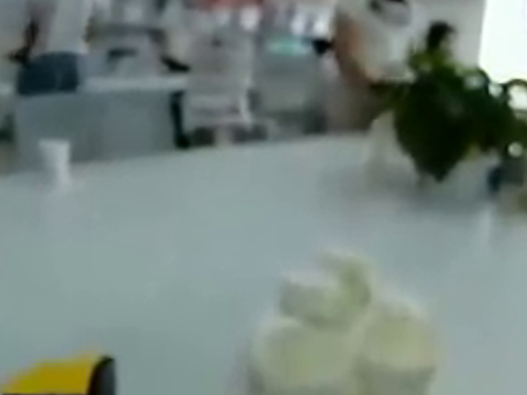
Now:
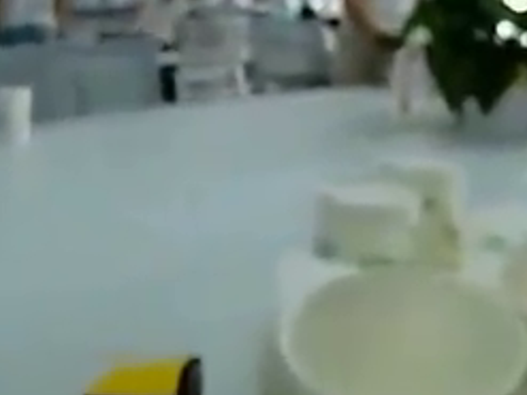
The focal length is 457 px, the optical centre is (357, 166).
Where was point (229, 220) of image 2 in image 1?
[230, 273]
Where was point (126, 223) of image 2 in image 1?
[159, 271]
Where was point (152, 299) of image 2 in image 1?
[183, 328]
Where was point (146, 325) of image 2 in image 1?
[180, 343]
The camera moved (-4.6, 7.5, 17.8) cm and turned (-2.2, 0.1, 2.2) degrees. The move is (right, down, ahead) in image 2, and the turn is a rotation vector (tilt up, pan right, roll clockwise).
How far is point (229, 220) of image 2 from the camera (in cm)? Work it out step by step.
In image 1: (230, 273)
Lens distortion: too large to triangulate
Estimated depth ≈ 39.2 cm
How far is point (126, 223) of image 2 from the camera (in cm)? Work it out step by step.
In image 1: (159, 271)
Lens distortion: too large to triangulate
Estimated depth ≈ 37.0 cm
